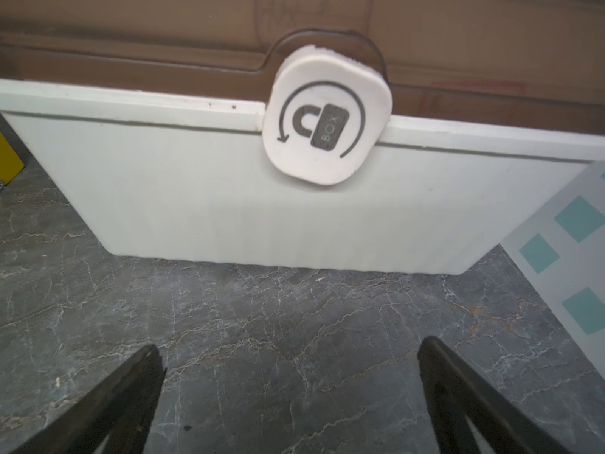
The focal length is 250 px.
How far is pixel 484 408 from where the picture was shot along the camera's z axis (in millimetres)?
70

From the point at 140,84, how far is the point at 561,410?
310 mm

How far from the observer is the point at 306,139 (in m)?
0.113

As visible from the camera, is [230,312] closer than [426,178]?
No

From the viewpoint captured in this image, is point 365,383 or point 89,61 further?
point 365,383

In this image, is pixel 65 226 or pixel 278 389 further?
pixel 65 226

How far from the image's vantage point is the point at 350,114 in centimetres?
10.7

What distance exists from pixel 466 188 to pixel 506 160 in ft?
0.073

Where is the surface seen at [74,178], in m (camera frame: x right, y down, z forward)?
(-0.133, -0.026, 0.137)

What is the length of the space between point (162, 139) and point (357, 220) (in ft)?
0.407

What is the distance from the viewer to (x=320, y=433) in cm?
15.3

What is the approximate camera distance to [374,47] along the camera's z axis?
11.2cm

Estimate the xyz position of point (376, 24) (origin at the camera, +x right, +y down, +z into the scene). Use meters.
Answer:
(0.031, -0.079, 0.107)

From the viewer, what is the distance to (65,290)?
18.1 cm

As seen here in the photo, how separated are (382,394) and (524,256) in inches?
9.71

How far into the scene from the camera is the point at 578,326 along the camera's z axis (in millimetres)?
249

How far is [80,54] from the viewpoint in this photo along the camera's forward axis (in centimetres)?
10.7
